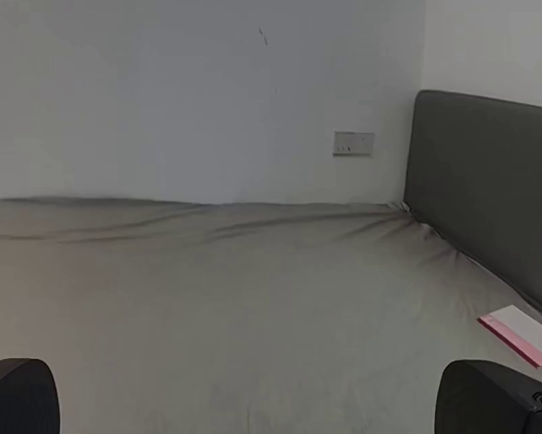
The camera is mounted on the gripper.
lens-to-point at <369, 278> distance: 1033 mm.
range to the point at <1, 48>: 1132 mm.
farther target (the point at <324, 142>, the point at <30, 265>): The point at <324, 142>.
